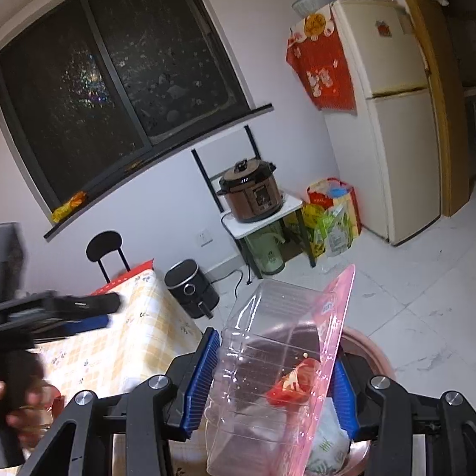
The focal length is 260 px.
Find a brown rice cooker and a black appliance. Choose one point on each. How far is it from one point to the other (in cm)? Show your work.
Brown rice cooker: pixel (248, 187), depth ≈ 114.9 cm
Black appliance: pixel (189, 286), depth ≈ 142.7 cm
Offset in the image plane ≈ 59.3 cm
Depth offset = 142.7 - 114.9 = 27.8 cm
Straight-line distance = √(offset in the image plane² + depth offset²) = √(59.3² + 27.8²) = 65.5 cm
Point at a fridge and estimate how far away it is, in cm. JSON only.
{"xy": [385, 148], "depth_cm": 105.2}
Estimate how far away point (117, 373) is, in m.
0.363
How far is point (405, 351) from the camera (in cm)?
94.3
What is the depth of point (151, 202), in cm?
137.1
